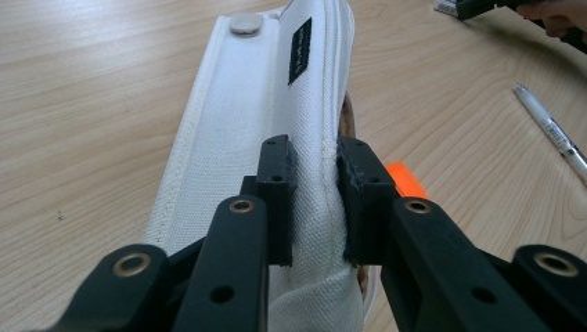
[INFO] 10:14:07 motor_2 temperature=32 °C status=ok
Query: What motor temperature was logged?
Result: 32 °C
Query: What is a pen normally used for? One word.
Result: Writing
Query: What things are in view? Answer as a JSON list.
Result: ["black gripper", "white fabric item", "pen", "orange object", "wooden table", "hand", "black object"]
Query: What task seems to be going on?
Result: A gripper is grasping the edge of a white fabric item on a table.
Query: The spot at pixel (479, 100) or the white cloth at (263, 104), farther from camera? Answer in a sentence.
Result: My answer is the spot at pixel (479, 100).
